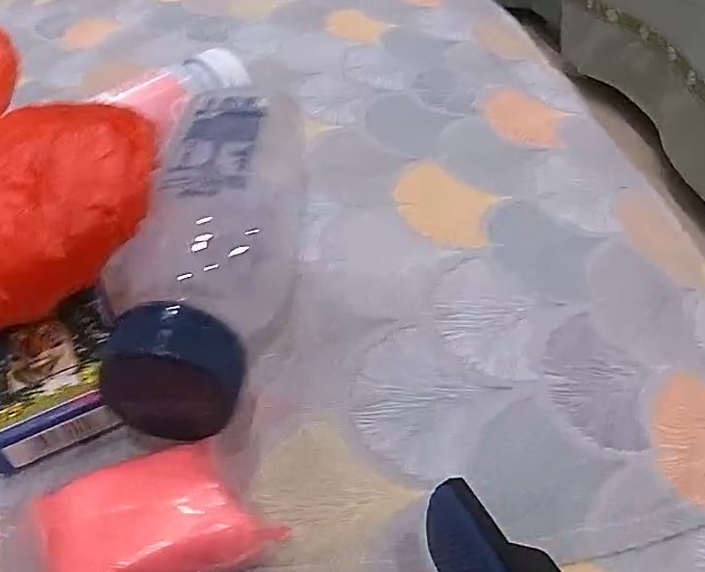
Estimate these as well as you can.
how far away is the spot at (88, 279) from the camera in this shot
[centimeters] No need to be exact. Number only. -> 17
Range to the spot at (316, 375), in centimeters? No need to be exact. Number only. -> 19
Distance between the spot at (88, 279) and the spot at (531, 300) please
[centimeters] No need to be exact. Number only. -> 16
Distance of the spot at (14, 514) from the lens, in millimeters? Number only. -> 154
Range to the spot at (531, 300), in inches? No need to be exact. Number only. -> 9
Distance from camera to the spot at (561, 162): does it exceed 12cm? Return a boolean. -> true
